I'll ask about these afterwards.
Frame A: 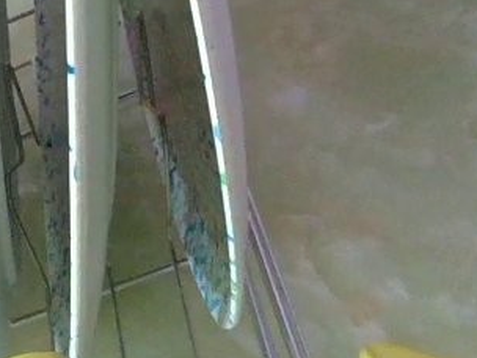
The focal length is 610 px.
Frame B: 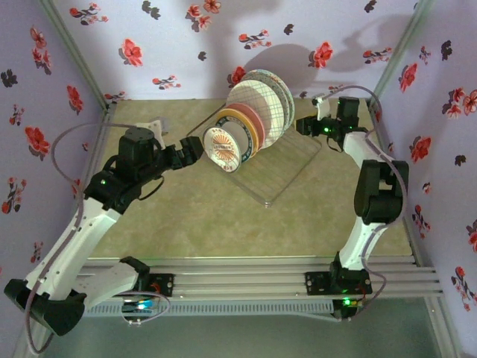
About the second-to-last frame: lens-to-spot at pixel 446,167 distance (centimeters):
29
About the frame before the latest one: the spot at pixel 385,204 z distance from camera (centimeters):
28
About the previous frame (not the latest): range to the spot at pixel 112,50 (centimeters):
10
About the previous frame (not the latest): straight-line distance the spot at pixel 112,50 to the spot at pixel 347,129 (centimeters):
22
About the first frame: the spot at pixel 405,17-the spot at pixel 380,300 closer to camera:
spot at pixel 380,300
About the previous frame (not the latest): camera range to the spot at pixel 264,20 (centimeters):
37
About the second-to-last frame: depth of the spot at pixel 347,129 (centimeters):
31
